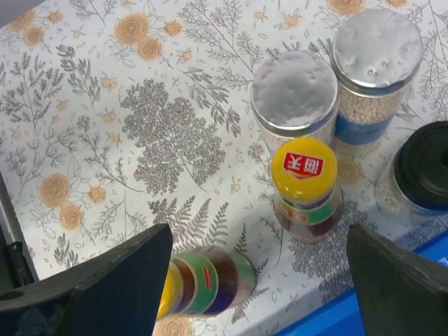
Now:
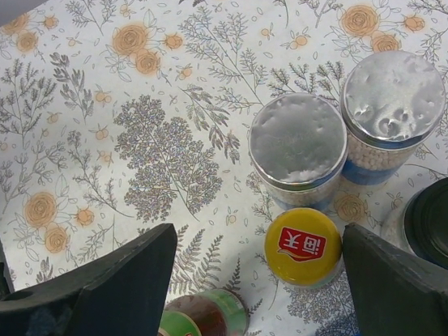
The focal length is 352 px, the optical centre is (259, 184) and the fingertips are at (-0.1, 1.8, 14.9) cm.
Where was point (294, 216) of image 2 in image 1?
[295, 144]
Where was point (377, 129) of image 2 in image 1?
[365, 78]
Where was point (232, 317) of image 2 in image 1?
[243, 269]
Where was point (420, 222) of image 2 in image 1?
[408, 167]
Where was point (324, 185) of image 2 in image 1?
[320, 131]
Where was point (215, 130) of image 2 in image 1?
[216, 107]
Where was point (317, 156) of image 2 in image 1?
[312, 104]
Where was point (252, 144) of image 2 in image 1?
[253, 101]
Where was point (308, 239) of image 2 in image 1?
[308, 160]
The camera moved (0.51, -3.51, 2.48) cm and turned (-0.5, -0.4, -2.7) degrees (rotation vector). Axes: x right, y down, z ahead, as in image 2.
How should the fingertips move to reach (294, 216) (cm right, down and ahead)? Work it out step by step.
Same point in image 1: (295, 144)
Lens distortion: small
Corrected for the turn = (295, 144) rotated by (0.5, 0.4, 2.7) degrees = (299, 143)
Shift in y = 143 − 216 = -73 px
Pixels from centre = 143 − 184 = -41 px
Depth = (focal length × move down − pixels from centre × move ahead) / shift = (352 × (-3.51) − (-41) × 2.48) / (-73) = (-1235.52 − (-101.68)) / (-73) = -1133.84 / (-73) = 15.5 cm
Right of the camera = (x − centre x) × depth / focal length = (294 − 259) × 15.5 / 352 = 1.5 cm
Down from the camera = (y − centre y) × depth / focal length = (216 − 184) × 15.5 / 352 = 1.4 cm
From the fingertips = (right, down, depth) − fingertips = (1.5, 1.4, 15.5) − (-0.1, 1.8, 14.9) = (1.6, -0.4, 0.6) cm
Between the fingers? maybe
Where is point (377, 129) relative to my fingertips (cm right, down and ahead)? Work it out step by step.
Same point in image 1: (365, 78)
Lens distortion: small
Corrected for the turn = (365, 78) rotated by (0.5, 0.4, 2.7) degrees = (373, 80)
Shift in y = 80 − 129 = -49 px
Pixels from centre = 80 − 184 = -104 px
Depth = (focal length × move down − pixels from centre × move ahead) / shift = (352 × (-3.51) − (-104) × 2.48) / (-49) = (-1235.52 − (-257.92)) / (-49) = -977.6 / (-49) = 20.0 cm
Right of the camera = (x − centre x) × depth / focal length = (377 − 259) × 20.0 / 352 = 6.7 cm
Down from the camera = (y − centre y) × depth / focal length = (129 − 184) × 20.0 / 352 = -3.1 cm
From the fingertips = (right, down, depth) − fingertips = (6.7, -3.1, 20.0) − (-0.1, 1.8, 14.9) = (6.8, -4.9, 5.1) cm
Between the fingers? no
